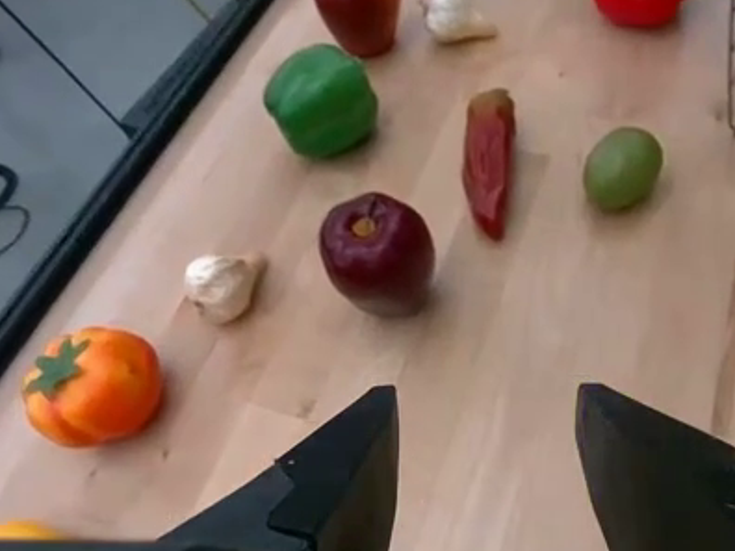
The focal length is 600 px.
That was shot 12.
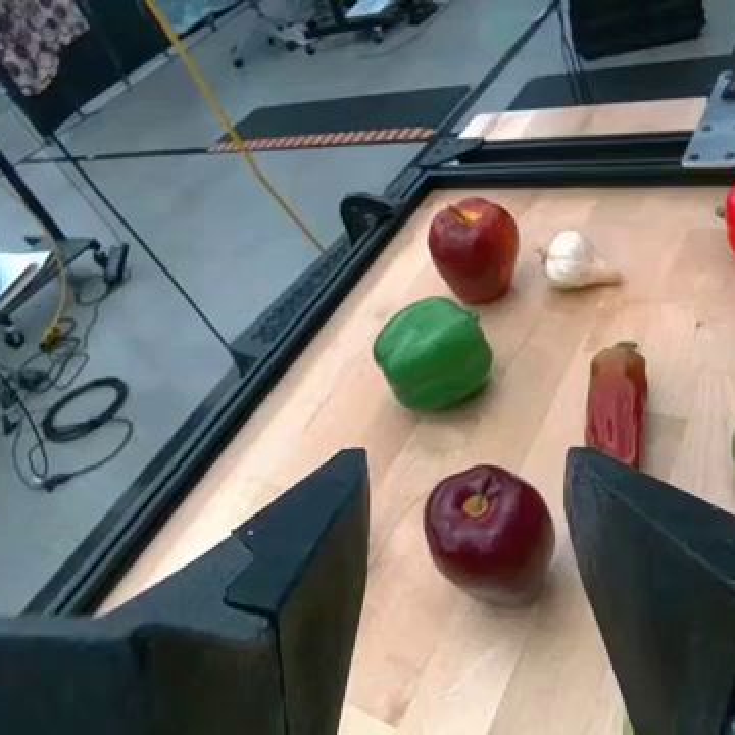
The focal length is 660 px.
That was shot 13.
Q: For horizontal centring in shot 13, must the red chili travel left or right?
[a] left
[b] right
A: a
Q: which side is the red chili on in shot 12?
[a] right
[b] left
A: a
